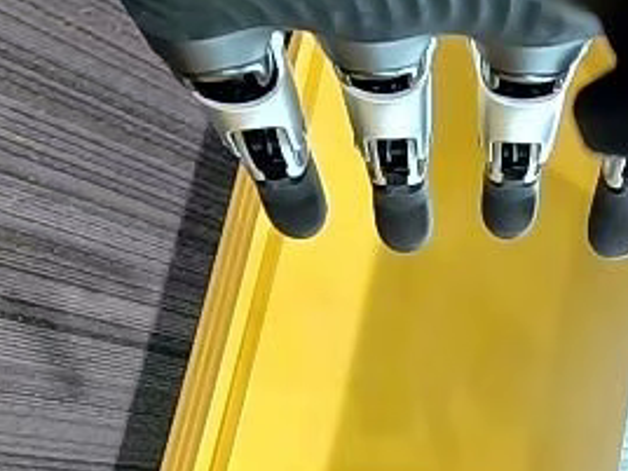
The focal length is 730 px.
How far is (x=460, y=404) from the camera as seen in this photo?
55.5cm

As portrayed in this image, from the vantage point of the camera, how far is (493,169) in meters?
0.174

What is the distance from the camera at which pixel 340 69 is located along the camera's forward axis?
141 mm

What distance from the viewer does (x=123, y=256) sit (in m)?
0.636

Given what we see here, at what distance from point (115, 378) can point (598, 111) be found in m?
0.589

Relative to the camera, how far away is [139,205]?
0.652 meters

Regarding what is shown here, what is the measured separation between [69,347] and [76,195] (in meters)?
0.117

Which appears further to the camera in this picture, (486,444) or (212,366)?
(486,444)

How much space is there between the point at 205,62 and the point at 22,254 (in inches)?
20.18

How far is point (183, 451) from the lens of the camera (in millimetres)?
431

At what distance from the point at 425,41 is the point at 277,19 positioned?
0.038m

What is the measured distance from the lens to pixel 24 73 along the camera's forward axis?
61.8cm

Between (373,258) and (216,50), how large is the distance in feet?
1.323

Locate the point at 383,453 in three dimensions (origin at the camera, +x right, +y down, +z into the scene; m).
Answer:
(0.046, 0.152, 0.500)

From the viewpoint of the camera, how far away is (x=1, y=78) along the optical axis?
0.607m

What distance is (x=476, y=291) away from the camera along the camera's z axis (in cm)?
58.0

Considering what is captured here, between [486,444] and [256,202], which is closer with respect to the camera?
[256,202]

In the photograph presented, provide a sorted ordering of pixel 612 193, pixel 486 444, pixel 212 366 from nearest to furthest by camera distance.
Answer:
1. pixel 612 193
2. pixel 212 366
3. pixel 486 444

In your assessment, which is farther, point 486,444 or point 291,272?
point 486,444

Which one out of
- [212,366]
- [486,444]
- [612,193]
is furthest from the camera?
[486,444]

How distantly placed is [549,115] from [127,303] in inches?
20.57

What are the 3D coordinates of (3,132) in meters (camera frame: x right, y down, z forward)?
(-0.215, -0.066, 0.601)

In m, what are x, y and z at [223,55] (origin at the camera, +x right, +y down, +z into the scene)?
(-0.012, -0.025, 0.118)
